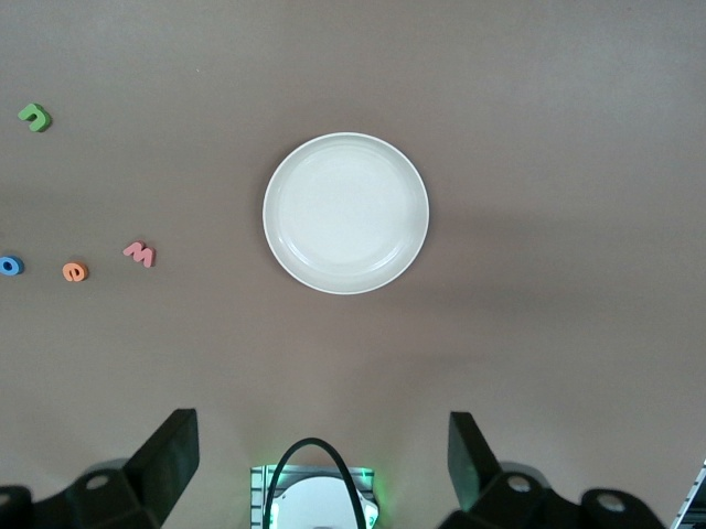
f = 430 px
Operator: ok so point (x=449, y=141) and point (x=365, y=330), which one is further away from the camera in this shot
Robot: My answer is point (x=365, y=330).
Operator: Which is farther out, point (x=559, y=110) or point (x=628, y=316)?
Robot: Point (x=628, y=316) lies farther out.
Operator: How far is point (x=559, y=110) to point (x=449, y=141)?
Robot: ~13.5 centimetres
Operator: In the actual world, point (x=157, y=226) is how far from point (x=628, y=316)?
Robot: Roughly 65.5 centimetres.
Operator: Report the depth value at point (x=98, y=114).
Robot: Depth: 47.4 centimetres.
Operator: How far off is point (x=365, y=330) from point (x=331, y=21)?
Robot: Straight line: 38.0 centimetres.
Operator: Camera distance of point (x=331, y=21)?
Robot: 45.5 centimetres.
